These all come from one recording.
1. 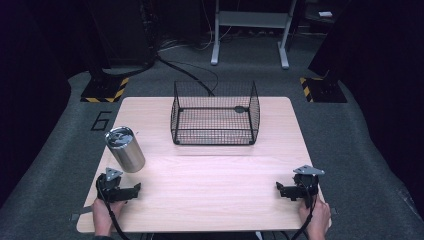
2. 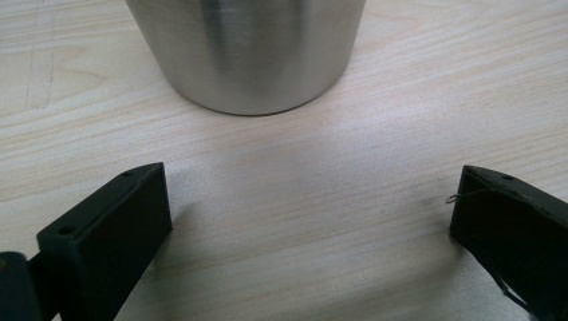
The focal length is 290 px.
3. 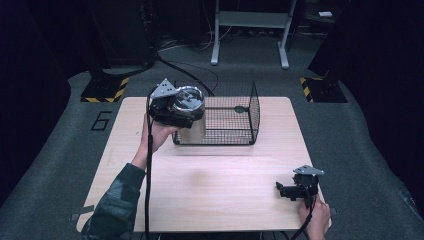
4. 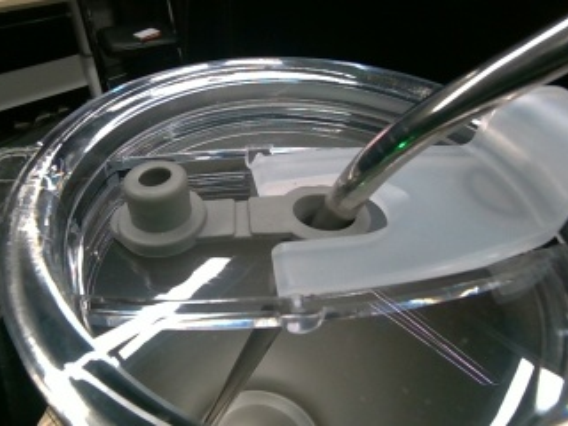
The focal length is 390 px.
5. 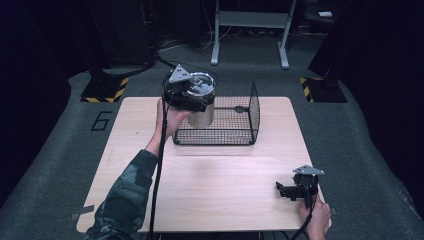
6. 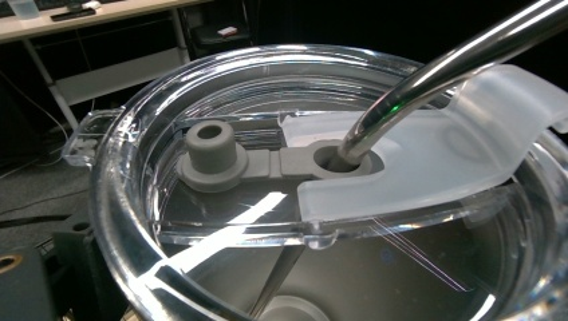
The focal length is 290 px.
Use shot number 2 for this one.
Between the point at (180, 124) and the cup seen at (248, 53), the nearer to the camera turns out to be the cup seen at (248, 53).
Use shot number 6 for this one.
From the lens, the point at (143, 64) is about 179.7 centimeters away.
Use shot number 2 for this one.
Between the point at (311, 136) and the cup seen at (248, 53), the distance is 3.9 centimeters.
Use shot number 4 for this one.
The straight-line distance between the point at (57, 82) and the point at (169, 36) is 61.6 centimeters.
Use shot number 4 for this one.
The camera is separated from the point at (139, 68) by 203.7 centimeters.
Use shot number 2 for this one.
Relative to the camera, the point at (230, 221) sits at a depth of 9.7 centimeters.
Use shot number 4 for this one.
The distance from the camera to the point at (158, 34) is 200.9 centimeters.
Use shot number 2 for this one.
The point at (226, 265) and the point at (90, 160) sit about 6.5 centimeters from each other.
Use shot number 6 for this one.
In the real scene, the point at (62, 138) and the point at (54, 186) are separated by 46.2 centimeters, point to point.
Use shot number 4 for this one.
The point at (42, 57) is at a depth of 172.5 centimeters.
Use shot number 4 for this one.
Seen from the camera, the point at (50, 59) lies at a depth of 176.1 centimeters.
